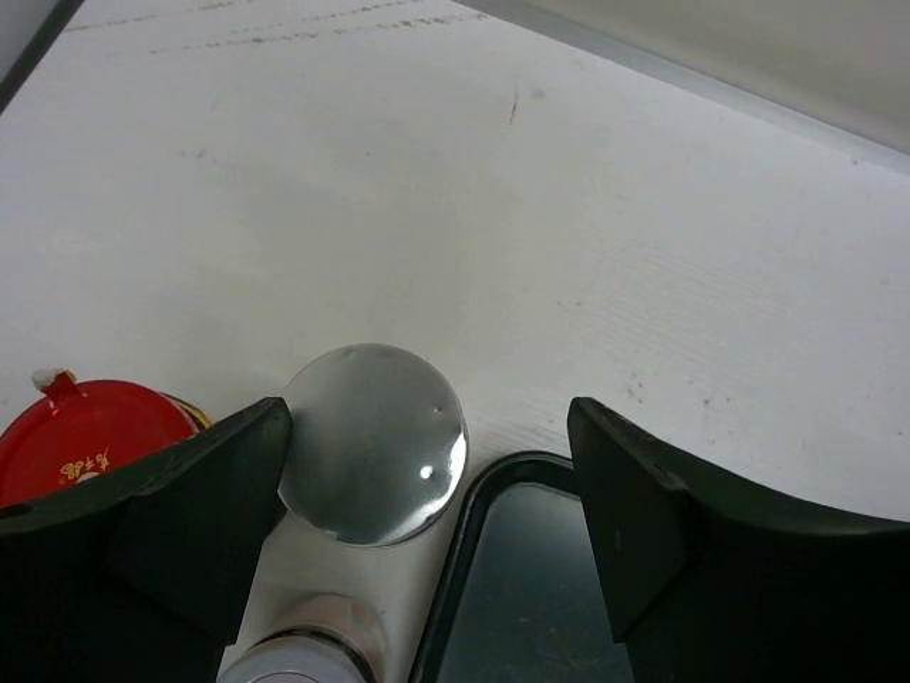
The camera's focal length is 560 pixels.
### Along the gripper's axis, how far is the red-lidded jar at x=90, y=427 ahead of the jaws? Tell me briefly.
About 5 mm along the axis.

### left or right for the red-lidded jar at x=90, y=427
Tell me briefly.
That's left.

